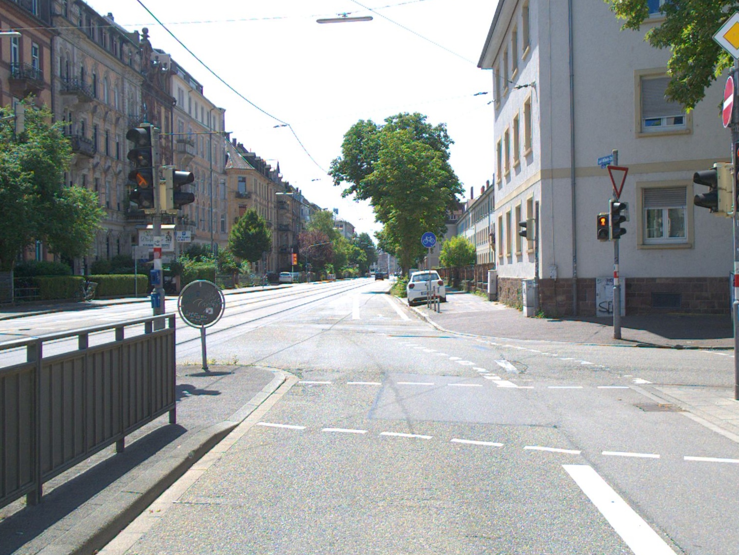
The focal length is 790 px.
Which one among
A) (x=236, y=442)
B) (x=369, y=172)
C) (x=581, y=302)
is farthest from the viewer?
(x=369, y=172)

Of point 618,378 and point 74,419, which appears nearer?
point 74,419

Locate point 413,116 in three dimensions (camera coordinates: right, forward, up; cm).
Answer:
(354, 6348, 1225)

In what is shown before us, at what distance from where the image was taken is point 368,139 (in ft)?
197

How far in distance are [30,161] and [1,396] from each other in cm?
3525

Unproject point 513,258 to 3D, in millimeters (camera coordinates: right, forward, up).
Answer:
(5381, 29509, 683)

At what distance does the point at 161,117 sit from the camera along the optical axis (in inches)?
2892

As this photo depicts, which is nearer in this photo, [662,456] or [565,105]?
[662,456]

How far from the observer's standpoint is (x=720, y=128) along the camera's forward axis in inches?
829

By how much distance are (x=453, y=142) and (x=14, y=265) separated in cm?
3560

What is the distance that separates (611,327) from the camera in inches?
793

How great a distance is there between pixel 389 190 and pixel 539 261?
29.5 m

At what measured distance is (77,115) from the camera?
54.2 m

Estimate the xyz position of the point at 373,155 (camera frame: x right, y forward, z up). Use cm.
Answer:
(35, 5959, 875)

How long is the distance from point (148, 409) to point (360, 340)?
36.7 feet

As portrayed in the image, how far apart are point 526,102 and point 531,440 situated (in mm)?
19473

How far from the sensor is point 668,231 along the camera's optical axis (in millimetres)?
21872

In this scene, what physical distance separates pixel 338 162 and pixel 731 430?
54875mm

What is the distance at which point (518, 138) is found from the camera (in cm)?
2838

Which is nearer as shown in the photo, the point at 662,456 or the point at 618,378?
the point at 662,456

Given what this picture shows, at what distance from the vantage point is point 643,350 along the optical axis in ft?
50.3

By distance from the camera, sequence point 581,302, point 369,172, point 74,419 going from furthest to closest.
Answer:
point 369,172 > point 581,302 > point 74,419

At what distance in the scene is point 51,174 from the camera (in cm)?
3881
